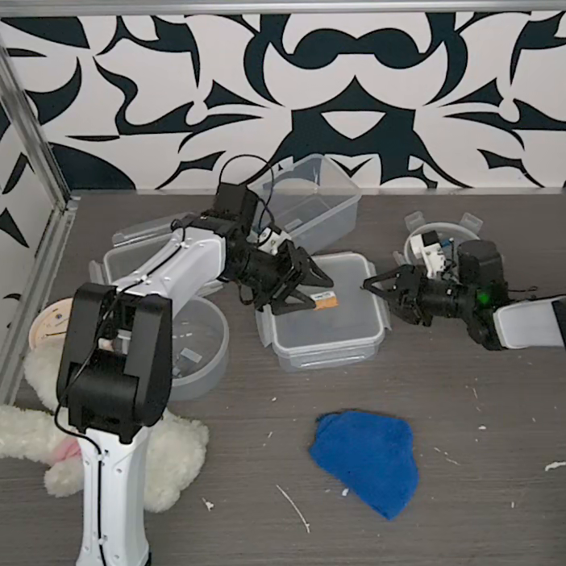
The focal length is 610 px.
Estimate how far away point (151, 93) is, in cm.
109.7
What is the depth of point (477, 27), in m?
1.00
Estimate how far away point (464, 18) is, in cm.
99.4
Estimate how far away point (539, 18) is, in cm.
99.1
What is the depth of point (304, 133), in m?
1.16
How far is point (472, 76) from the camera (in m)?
1.08
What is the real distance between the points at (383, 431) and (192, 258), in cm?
39.4
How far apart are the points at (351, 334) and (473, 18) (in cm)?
54.7
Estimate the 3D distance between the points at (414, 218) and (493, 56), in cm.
32.1
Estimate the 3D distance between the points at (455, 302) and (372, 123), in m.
0.41
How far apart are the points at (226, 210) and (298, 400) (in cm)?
32.1
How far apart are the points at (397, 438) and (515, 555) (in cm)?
21.3
